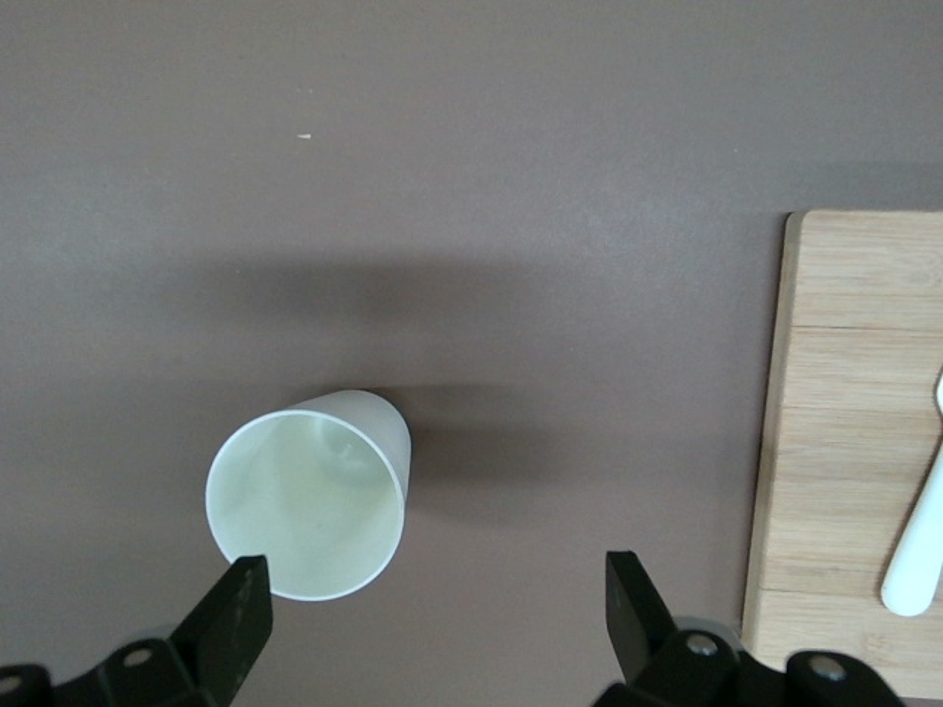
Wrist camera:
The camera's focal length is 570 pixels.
**Give the sideways, vertical and forward/back distances from the fingertips to the cutting board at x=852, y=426.**
Right 186 mm, up 16 mm, forward 98 mm.

**Does the direction the gripper faces take it within 50 mm of the cup?**
No.

**Please estimate how far the cup lies ahead of the gripper tips along its pointing axis.**
115 mm.

